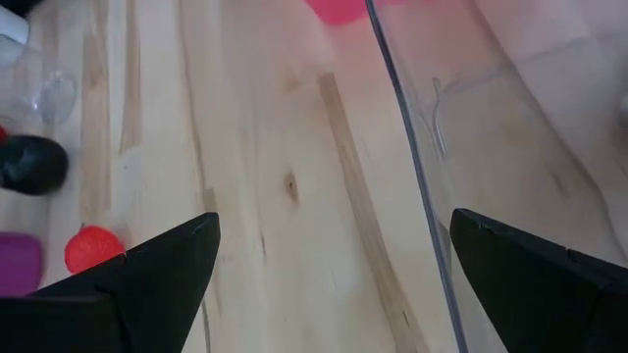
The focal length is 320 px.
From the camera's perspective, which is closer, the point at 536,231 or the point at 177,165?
the point at 536,231

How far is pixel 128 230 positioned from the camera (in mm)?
260

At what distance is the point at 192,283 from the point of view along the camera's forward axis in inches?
3.42

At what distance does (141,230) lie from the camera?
0.253 meters

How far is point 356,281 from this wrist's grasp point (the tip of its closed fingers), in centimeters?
8.1

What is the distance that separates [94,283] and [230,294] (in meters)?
0.159

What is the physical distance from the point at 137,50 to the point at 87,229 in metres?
0.179

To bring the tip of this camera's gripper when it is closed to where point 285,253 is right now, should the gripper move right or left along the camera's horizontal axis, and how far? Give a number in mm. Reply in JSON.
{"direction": "left", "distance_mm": 27}

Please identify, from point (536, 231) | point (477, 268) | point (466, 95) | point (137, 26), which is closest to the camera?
point (477, 268)

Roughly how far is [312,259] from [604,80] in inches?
6.85

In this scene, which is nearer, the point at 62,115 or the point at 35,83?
the point at 62,115

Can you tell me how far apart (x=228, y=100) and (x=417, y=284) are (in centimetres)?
18.5

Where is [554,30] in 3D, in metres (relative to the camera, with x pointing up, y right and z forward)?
(0.074, 0.127, 0.165)

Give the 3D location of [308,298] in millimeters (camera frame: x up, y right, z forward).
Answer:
(-73, -2, 186)

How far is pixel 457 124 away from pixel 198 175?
18.1cm

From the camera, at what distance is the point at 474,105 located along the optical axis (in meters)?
0.173

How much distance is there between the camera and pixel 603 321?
5.7cm

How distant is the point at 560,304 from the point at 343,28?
7.92 inches

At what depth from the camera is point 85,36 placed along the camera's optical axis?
0.359 metres

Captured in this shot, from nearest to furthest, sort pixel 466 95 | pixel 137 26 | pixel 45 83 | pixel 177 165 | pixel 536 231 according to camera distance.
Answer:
1. pixel 536 231
2. pixel 466 95
3. pixel 177 165
4. pixel 137 26
5. pixel 45 83

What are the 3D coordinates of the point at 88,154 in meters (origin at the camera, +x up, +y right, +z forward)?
(0.018, -0.215, 0.305)

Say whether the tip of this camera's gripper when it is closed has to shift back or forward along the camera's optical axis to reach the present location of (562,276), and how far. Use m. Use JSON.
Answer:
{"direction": "back", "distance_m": 0.044}

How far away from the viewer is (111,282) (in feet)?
0.200

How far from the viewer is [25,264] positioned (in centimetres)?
27.9

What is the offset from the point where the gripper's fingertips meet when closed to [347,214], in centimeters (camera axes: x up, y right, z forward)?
(-0.6, 1.1, 7.9)

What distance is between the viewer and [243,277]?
0.679 ft

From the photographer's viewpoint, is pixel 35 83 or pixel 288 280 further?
pixel 35 83
